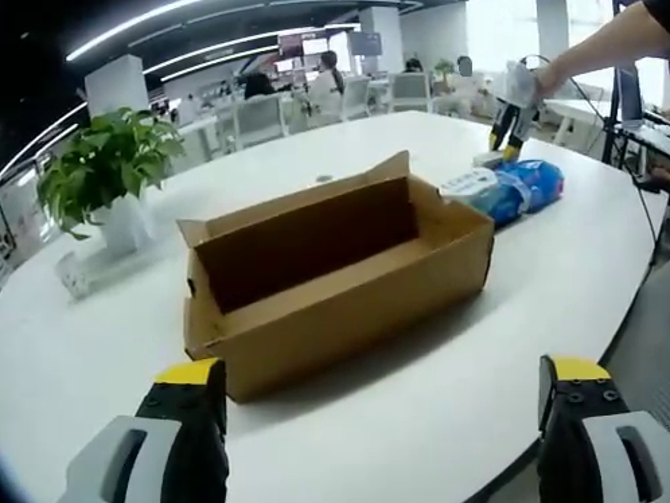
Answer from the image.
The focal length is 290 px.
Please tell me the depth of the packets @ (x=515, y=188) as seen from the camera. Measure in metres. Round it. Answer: 0.36 metres
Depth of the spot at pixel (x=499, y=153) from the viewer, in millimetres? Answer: 460 millimetres
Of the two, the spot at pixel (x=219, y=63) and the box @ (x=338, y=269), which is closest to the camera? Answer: The box @ (x=338, y=269)
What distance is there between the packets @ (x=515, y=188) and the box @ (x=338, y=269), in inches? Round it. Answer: 11 inches
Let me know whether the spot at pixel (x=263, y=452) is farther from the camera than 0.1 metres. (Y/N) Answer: Y
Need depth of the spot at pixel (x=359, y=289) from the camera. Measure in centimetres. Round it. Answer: 21 centimetres
